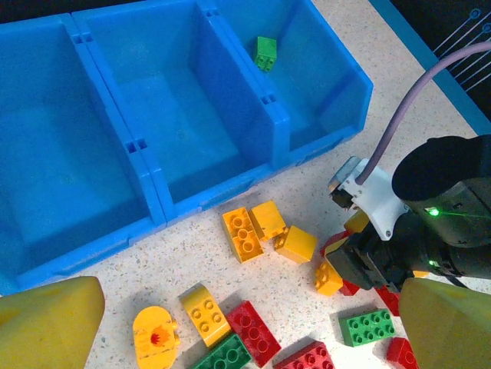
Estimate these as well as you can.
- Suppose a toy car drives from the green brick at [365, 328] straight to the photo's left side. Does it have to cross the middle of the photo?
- Yes
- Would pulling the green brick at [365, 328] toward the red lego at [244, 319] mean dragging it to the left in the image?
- Yes
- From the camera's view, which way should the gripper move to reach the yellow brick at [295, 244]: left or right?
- Right
